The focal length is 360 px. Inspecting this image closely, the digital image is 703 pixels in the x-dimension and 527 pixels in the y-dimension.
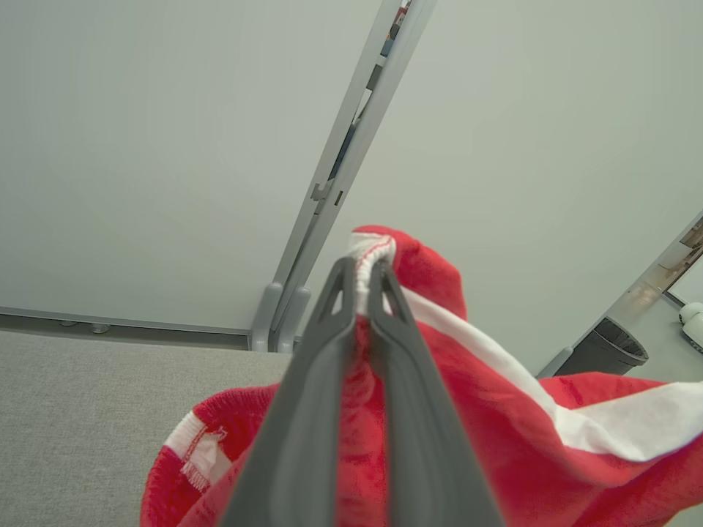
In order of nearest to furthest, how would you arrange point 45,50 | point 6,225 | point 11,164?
point 45,50 → point 11,164 → point 6,225

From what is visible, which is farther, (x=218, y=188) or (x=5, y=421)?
(x=218, y=188)

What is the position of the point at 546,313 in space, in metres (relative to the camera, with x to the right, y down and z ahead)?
(0.613, 0.158, 1.121)

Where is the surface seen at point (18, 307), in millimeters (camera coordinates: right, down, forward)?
(-661, 87, 685)

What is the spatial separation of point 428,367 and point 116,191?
2.302ft

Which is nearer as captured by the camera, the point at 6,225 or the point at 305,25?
the point at 305,25

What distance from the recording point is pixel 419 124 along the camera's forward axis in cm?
68.1

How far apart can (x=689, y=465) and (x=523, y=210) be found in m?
0.77

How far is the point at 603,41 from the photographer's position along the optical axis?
2.181ft

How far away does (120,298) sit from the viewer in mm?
736

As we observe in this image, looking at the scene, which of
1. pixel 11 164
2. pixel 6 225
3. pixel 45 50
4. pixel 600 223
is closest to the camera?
pixel 45 50

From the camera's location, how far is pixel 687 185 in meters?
0.95

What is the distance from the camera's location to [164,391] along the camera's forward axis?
386mm

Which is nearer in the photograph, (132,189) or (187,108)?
(187,108)

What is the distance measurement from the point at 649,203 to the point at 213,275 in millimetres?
1149

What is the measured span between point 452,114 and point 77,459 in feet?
2.42

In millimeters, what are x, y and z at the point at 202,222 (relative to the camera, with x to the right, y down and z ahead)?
(-288, -79, 688)

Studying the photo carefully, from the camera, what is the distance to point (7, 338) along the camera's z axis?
0.36 m

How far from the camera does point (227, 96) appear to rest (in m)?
0.57

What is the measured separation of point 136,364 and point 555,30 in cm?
86.0

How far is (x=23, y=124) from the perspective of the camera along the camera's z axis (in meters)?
0.51

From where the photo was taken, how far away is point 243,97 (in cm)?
57.8

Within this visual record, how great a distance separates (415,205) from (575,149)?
1.296ft
